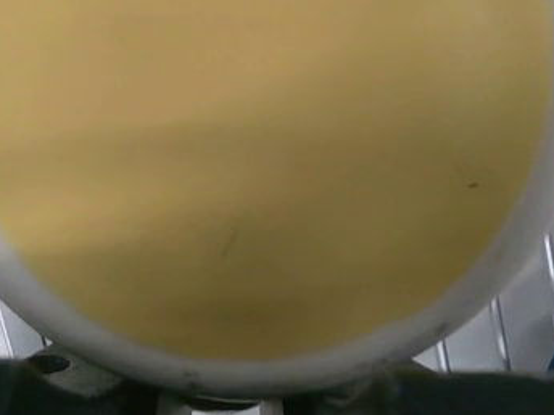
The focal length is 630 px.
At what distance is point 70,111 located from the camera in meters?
0.07

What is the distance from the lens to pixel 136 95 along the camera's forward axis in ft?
0.22

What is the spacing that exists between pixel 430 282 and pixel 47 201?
44 millimetres

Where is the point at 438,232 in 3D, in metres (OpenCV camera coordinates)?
(0.018, 0.003, 0.073)

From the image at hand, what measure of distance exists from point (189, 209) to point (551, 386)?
0.144ft

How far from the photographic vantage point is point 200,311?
72mm

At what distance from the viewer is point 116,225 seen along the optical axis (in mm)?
70

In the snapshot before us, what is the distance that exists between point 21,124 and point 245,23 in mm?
27

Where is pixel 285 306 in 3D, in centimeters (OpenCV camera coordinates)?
(0.1, 1.1, 7.3)

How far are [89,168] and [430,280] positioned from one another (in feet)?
0.13

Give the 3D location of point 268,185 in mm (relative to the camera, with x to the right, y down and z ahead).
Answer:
(-1, -3, 71)

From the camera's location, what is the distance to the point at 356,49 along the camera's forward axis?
0.07 metres

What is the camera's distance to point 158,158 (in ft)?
0.23

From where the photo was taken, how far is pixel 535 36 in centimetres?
7.0

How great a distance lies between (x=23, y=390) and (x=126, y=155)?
1.49 inches

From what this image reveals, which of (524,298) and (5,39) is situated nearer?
(5,39)

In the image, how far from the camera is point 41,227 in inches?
2.73

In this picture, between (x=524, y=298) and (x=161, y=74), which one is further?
(x=524, y=298)

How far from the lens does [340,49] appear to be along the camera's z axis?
0.225ft

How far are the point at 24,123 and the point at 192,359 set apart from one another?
32 millimetres
